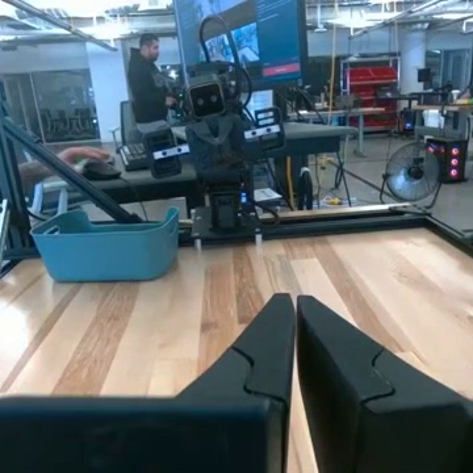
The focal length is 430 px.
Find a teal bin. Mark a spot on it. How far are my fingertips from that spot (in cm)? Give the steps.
Where the fingertips would meet: at (298, 313), depth ≈ 10.9 cm
Teal bin: at (91, 251), depth ≈ 61.2 cm
Ahead = object depth - fingertip depth = 61.2 - 10.9 = 50.3 cm
Right of the fingertips ≈ -24.4 cm
Down from the fingertips ≈ -0.1 cm
Total distance = √(ahead² + right² + down²) = √(50.3² + (-24.4)² + (-0.1)²) = 55.9 cm
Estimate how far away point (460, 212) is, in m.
3.415
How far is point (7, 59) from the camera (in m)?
4.067
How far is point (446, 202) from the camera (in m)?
3.681
